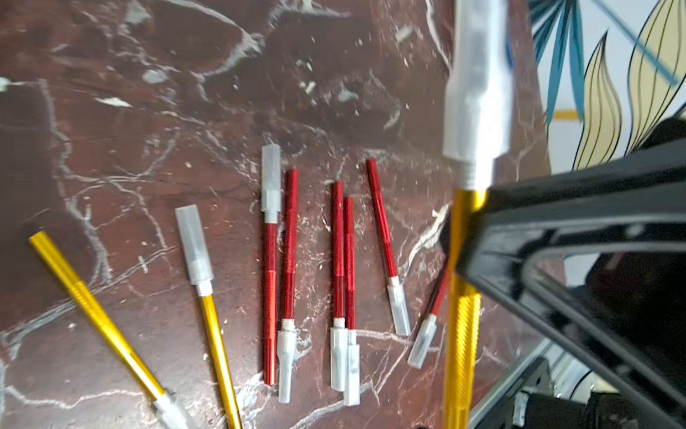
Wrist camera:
The estimated depth of point [320, 398] from the camera is 25.7 centimetres.
The estimated depth of point [583, 198] from the camera is 9.2 centimetres.
The estimated depth of point [476, 107] from the camera is 8.5 centimetres.
The estimated depth of point [25, 301] from the camera is 13.8 centimetres.
The estimated depth of point [122, 298] from the camera is 16.8 centimetres.
